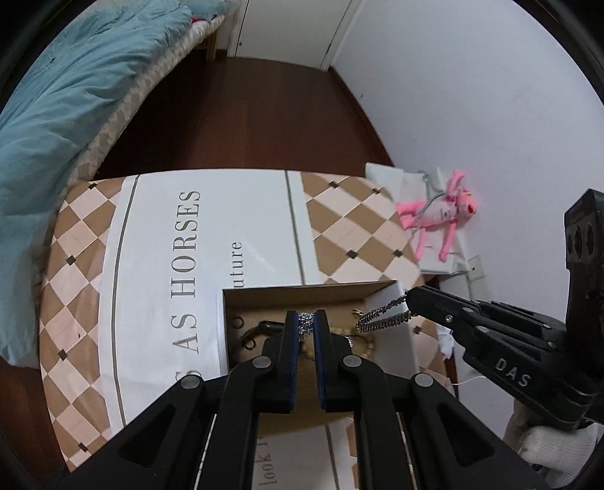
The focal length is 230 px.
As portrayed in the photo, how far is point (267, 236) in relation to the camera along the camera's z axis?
27.9cm

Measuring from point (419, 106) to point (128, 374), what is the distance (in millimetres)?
1274

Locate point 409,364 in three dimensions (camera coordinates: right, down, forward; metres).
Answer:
(0.107, 0.109, 0.198)

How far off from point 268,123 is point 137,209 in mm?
1036

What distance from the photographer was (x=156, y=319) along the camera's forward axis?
200mm

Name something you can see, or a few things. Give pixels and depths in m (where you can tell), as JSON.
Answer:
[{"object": "pink plush toy", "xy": [438, 215], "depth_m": 0.694}, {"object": "tablecloth", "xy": [162, 264], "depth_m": 0.225}, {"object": "blue blanket", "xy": [63, 112]}, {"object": "silver chain", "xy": [381, 323]}]

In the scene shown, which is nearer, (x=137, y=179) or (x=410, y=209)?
(x=137, y=179)

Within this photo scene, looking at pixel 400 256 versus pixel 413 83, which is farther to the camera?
pixel 413 83

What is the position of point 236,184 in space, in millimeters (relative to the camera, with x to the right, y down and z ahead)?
(-91, -98, 297)

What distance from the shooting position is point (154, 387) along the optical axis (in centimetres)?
17.0

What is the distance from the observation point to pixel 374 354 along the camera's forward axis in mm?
252

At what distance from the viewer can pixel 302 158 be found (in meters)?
1.01

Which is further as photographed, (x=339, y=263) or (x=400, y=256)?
(x=400, y=256)

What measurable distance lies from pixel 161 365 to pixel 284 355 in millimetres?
176

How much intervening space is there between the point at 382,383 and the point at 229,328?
0.19 metres

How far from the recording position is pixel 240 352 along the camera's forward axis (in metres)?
0.21

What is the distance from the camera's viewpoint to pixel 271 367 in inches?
3.11

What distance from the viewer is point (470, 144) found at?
613 millimetres
